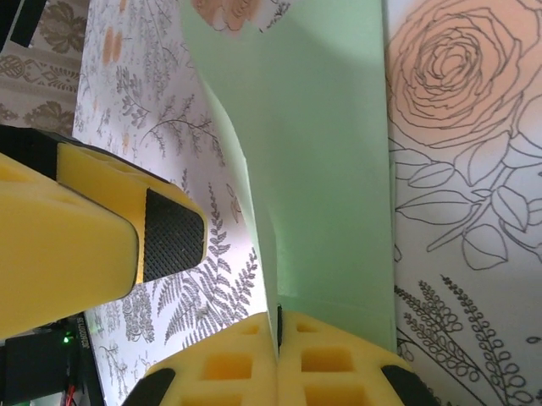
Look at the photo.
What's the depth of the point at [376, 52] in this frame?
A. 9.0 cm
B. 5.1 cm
A. 9.0 cm
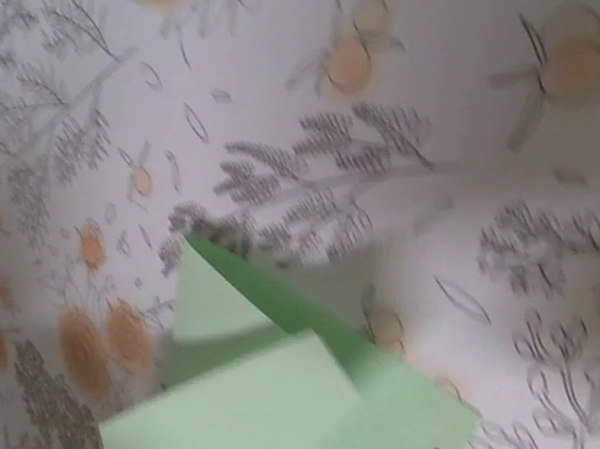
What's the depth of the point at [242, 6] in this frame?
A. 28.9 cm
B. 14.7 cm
B. 14.7 cm
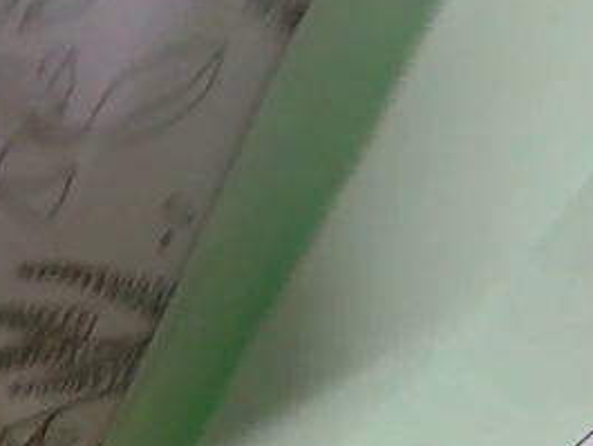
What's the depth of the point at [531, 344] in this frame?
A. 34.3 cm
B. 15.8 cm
B. 15.8 cm
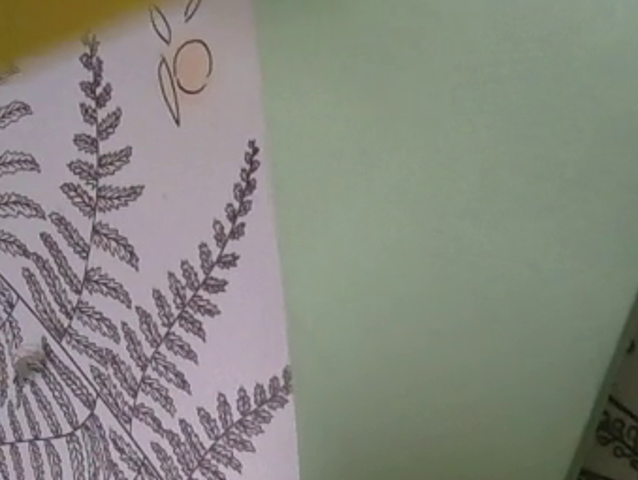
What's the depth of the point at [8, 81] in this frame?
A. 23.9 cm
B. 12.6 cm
B. 12.6 cm
